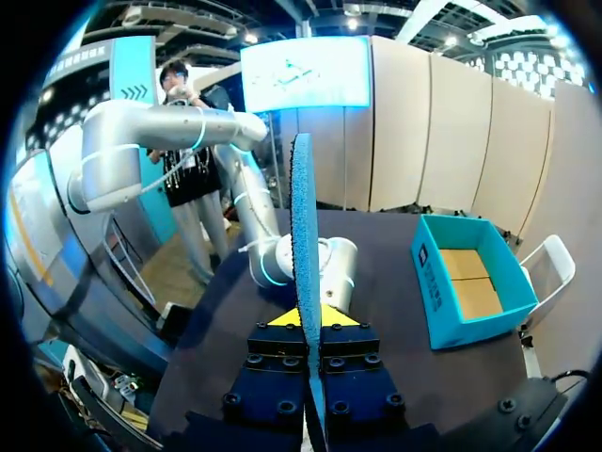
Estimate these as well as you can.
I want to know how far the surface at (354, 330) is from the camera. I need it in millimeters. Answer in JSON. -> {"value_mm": 82}
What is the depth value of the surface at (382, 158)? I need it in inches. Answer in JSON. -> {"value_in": 67.0}
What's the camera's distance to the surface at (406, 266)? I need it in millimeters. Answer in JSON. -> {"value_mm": 569}
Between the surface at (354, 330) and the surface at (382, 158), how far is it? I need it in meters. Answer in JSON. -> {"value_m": 1.882}
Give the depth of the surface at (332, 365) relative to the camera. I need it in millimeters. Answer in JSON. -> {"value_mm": 64}
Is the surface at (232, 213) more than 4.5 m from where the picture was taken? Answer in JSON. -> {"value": false}
